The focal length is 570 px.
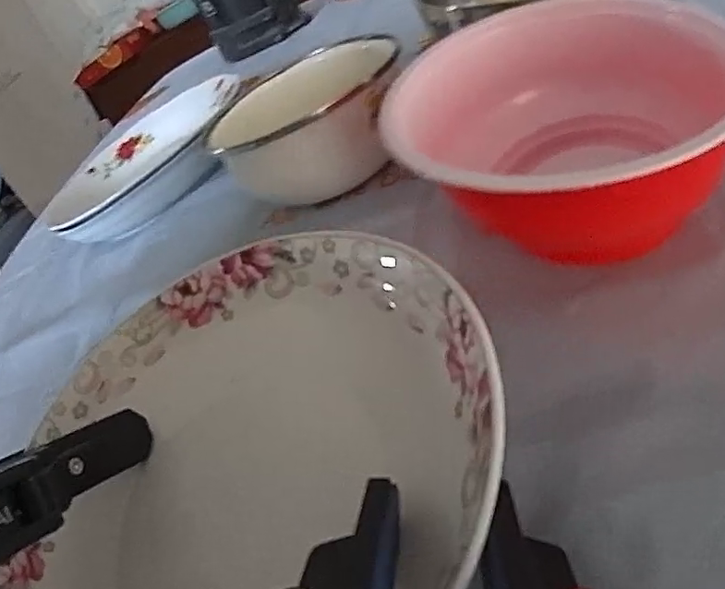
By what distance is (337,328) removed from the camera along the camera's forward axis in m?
0.178

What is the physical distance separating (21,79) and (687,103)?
3.938 m

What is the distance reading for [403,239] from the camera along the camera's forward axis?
216 millimetres

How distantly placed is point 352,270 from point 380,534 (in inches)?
3.85

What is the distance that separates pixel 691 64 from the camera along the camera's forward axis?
0.153 metres

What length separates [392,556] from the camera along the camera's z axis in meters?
0.091

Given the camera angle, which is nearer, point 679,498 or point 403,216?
point 679,498

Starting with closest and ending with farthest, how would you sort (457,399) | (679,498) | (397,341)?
(679,498)
(457,399)
(397,341)

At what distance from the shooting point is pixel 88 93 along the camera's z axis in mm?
2574

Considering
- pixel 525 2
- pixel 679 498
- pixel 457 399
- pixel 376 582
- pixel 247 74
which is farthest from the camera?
pixel 247 74

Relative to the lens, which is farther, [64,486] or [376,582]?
[64,486]

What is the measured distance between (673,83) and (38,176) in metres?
4.279

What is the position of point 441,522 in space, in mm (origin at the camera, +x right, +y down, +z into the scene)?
(17, 50, 117)

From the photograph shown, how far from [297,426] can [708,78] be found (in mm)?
168

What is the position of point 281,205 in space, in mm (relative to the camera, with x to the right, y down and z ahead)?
(-42, -45, 284)

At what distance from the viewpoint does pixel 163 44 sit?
7.774 feet

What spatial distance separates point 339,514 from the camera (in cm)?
13.5

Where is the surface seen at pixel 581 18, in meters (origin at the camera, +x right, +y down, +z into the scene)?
(0.076, -0.104, 0.180)

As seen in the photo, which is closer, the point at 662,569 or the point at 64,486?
the point at 662,569

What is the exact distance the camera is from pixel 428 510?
0.122 m

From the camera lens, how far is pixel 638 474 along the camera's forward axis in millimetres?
112

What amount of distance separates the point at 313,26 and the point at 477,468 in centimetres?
61.3

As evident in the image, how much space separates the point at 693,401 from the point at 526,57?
0.137 meters
